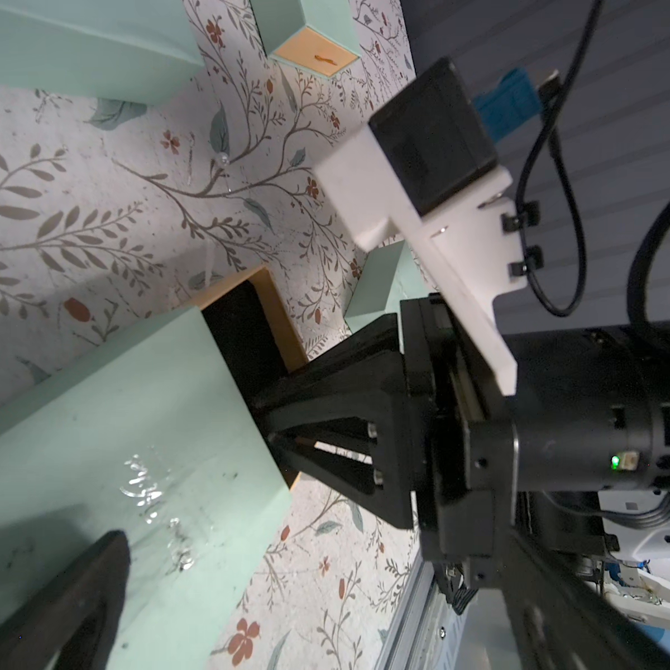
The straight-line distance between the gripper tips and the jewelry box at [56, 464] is 7 cm.
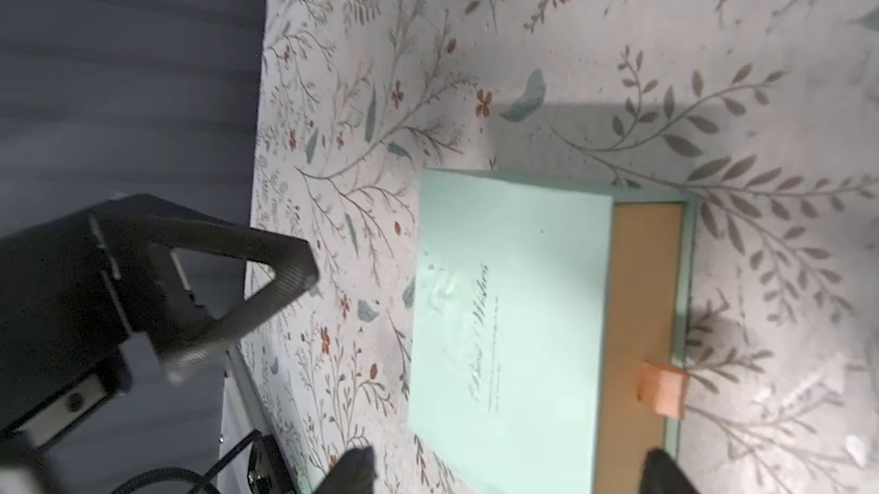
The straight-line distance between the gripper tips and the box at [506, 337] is 6 cm.
